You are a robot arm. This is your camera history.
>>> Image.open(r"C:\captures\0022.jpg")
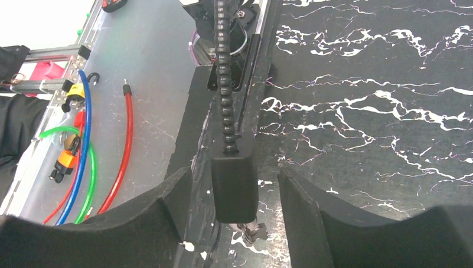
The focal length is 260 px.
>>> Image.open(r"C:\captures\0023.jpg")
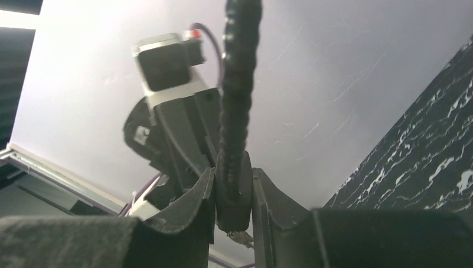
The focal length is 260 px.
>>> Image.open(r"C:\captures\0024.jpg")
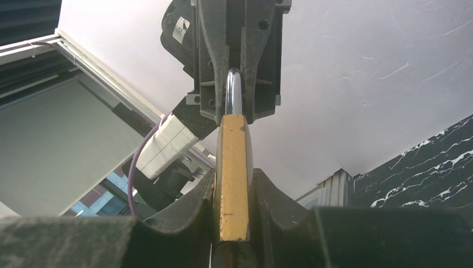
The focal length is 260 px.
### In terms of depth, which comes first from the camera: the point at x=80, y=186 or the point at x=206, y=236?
point at x=206, y=236

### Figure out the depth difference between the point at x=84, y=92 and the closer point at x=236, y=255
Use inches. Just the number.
115.6

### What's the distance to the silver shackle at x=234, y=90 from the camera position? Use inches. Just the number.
5.3

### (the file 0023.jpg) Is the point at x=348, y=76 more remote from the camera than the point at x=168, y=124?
Yes.

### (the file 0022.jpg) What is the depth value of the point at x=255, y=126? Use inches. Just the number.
17.1

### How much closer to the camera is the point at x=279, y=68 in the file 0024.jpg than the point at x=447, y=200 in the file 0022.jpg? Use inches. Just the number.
3.5

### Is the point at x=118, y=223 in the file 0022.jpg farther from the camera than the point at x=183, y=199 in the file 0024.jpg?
No.

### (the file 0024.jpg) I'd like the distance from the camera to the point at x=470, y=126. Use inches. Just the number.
18.4

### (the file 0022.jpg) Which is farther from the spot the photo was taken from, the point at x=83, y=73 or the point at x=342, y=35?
point at x=83, y=73

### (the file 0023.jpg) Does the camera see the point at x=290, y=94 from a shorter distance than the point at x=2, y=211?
Yes.

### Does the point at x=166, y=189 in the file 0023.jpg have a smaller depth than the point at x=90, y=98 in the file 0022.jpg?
Yes.

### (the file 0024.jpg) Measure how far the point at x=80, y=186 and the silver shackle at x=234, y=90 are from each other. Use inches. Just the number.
108.3

